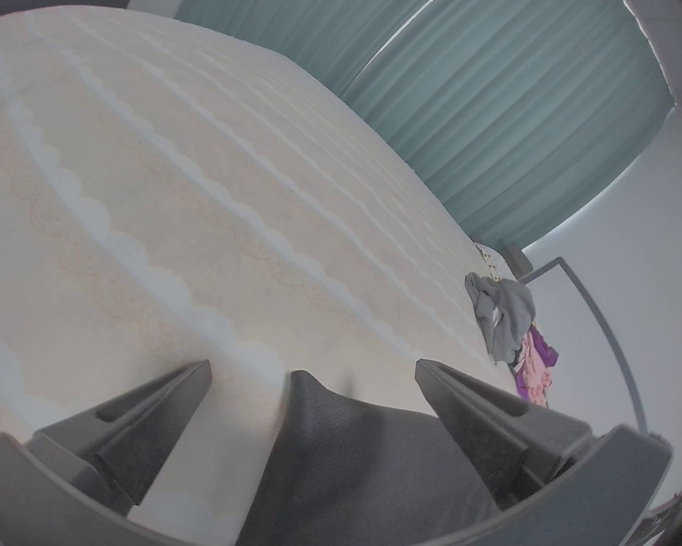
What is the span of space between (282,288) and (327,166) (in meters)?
0.21

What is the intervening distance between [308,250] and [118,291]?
12.6 centimetres

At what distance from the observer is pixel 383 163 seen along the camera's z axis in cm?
55.8

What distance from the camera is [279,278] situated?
0.14m

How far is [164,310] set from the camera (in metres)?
0.08

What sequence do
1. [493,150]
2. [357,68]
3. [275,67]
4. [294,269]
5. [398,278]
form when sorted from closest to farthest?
[294,269]
[398,278]
[275,67]
[357,68]
[493,150]

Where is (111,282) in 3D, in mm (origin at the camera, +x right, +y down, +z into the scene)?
(-97, 6, 66)

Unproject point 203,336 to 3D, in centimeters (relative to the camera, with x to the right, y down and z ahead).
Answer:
(-6.1, 3.0, 8.8)

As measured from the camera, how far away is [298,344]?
0.403ft

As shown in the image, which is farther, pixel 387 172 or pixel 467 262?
pixel 467 262

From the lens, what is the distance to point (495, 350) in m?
0.39

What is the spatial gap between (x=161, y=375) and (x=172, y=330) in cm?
2.0

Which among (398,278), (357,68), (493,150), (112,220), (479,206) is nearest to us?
(112,220)

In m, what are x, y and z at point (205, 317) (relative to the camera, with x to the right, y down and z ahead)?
(-0.063, 0.022, 0.093)

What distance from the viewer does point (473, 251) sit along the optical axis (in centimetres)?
101.9

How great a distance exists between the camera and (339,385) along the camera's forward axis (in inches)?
5.04

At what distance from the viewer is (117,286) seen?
0.223 feet

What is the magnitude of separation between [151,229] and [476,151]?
1657mm

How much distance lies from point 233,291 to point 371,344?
0.11m

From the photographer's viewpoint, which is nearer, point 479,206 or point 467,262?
point 467,262

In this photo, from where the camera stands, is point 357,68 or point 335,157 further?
point 357,68

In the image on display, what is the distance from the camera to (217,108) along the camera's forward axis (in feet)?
0.58

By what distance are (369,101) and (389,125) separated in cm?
19.4
